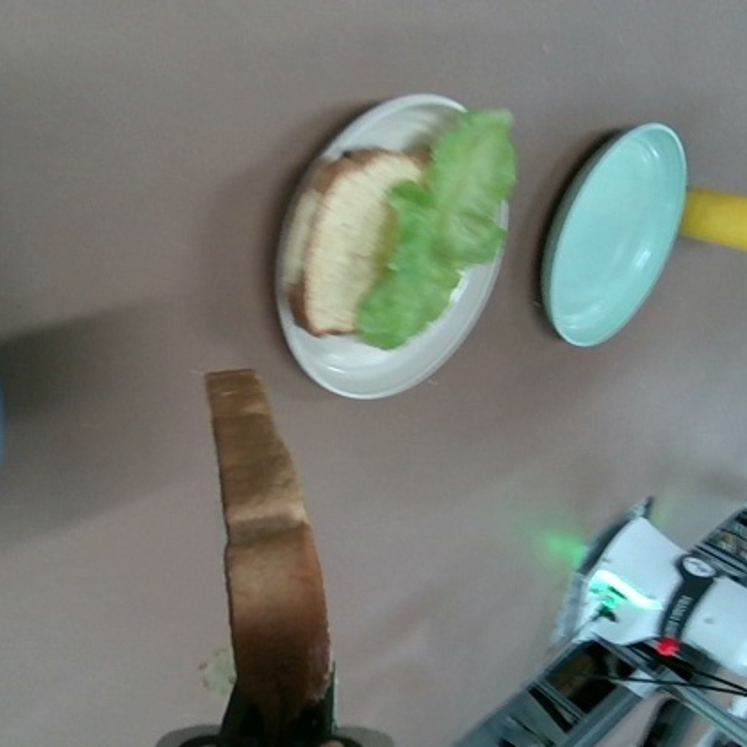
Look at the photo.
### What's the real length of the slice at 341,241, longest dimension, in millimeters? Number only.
106

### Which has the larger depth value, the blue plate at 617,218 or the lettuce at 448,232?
blue plate

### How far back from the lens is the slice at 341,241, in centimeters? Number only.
40

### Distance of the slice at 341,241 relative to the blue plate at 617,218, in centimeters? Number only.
38

